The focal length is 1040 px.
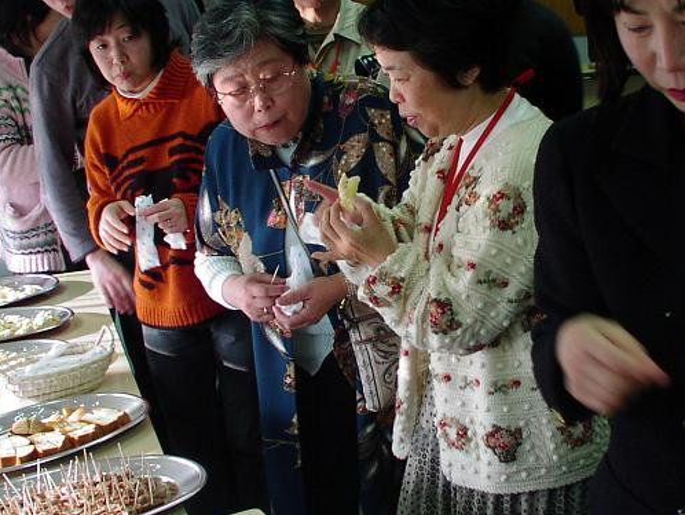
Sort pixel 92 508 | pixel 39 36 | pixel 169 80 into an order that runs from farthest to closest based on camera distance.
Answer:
pixel 39 36 > pixel 169 80 > pixel 92 508

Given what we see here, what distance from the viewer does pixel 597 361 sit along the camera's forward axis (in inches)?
45.0

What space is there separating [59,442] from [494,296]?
854 mm

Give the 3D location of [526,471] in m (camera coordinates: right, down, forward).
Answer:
(0.32, 0.37, 1.78)

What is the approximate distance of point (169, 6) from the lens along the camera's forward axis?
3.53 metres

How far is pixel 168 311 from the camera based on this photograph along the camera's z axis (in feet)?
8.92

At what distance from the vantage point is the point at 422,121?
1.91 m

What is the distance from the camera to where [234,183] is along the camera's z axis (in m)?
2.37

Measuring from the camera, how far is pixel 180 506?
1743 millimetres

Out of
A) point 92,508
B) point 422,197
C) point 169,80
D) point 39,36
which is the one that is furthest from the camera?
point 39,36

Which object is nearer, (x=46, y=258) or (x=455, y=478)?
(x=455, y=478)

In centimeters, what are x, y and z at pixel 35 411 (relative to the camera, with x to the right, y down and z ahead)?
(-62, 31, 215)

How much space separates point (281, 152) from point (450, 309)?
777 mm

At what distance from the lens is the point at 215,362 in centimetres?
280

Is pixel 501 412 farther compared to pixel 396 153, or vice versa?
pixel 396 153

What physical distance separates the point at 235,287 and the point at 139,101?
28.2 inches

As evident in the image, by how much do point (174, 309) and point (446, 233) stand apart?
1094 millimetres

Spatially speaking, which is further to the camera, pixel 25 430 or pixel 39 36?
pixel 39 36

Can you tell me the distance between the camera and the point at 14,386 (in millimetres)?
2193

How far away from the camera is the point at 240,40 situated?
220 cm

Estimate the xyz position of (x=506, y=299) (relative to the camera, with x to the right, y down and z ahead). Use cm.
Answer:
(27, 7, 171)

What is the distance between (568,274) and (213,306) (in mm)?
1565

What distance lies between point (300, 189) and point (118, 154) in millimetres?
704
